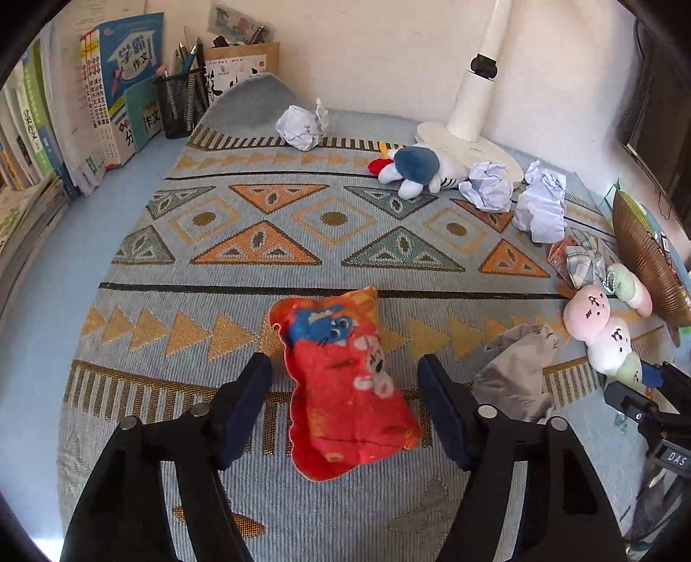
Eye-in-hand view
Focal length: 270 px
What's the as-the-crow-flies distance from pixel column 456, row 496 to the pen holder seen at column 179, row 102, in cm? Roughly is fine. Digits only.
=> 47
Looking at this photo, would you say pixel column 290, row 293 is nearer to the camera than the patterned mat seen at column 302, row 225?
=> Yep
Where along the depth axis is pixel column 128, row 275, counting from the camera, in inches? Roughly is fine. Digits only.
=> 6
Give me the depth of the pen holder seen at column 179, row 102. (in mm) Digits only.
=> 240
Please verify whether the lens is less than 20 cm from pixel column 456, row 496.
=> Yep
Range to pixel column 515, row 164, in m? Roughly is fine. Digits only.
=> 0.28
